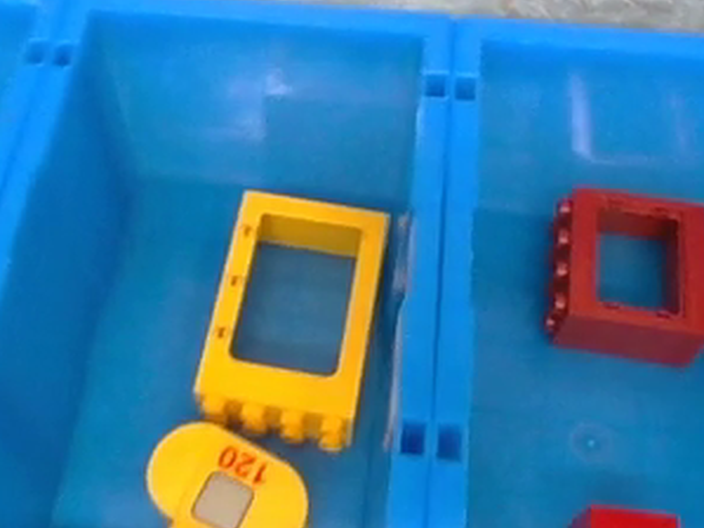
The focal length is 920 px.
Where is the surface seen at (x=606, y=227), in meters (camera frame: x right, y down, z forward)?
(0.113, -0.016, 0.427)

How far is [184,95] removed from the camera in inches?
15.26

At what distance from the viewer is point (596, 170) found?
408 millimetres

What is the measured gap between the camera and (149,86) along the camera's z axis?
0.384m

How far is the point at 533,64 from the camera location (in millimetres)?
358

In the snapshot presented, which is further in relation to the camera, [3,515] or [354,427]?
[354,427]

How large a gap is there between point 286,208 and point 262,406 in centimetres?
9.0

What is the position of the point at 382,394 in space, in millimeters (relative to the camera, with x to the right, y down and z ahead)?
(12, 53, 377)

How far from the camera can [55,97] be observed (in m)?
0.330

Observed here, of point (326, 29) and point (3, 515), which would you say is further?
point (326, 29)

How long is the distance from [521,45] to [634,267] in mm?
128

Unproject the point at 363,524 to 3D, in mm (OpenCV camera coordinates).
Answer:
(4, 103, 365)

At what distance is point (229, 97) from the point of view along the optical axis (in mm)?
388

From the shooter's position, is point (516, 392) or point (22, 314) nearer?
point (22, 314)

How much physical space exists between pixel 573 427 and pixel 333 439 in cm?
10.2

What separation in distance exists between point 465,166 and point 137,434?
176 millimetres

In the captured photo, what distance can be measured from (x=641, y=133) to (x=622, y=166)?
21mm

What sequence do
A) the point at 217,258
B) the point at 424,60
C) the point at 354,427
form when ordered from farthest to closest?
the point at 217,258
the point at 354,427
the point at 424,60

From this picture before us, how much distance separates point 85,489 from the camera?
1.203 ft

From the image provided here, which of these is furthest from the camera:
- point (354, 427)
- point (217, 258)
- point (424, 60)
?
point (217, 258)

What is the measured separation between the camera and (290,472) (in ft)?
1.122

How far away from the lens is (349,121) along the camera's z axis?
39.2cm

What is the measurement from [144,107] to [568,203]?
7.44 inches
